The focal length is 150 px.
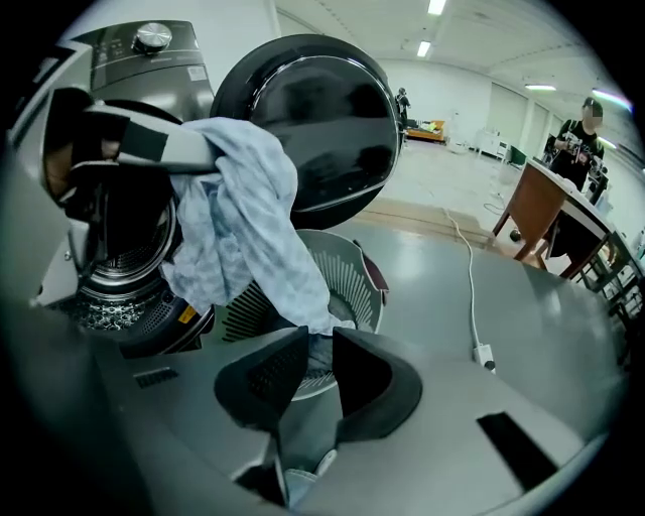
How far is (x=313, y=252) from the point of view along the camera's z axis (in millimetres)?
397

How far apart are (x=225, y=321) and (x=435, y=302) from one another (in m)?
0.645

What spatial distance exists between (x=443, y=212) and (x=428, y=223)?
35.0cm

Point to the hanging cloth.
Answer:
(242, 222)

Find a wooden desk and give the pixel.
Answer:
[545, 217]

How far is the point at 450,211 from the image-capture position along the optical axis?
1048mm

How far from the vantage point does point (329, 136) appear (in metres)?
0.252

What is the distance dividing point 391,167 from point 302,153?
233mm

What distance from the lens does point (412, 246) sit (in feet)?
2.098

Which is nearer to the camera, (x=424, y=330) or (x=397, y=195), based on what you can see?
(x=424, y=330)

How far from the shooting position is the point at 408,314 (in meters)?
0.449

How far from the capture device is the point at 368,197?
1.480ft

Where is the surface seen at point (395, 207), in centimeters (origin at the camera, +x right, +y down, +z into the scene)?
(56.1, -37.3, 108.2)

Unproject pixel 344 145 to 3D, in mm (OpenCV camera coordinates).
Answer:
(44, -227, 273)

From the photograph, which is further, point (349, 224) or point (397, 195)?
point (397, 195)

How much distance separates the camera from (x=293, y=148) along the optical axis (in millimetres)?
239

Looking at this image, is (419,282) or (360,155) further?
(419,282)

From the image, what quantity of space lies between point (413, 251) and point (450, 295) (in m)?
0.245

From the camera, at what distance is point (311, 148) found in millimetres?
253
